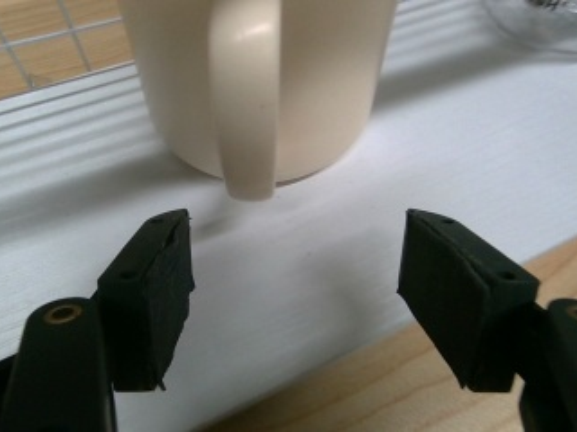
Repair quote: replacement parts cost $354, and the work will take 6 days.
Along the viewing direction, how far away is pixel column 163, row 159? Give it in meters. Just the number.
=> 0.145
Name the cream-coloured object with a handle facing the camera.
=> A mug
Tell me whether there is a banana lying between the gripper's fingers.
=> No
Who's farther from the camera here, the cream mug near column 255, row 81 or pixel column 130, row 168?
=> pixel column 130, row 168
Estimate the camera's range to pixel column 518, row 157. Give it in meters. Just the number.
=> 0.156
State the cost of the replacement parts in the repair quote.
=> The replacement parts cost $354.
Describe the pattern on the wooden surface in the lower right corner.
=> It has light brown wood grain with darker curved lines.
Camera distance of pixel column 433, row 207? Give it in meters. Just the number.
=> 0.138
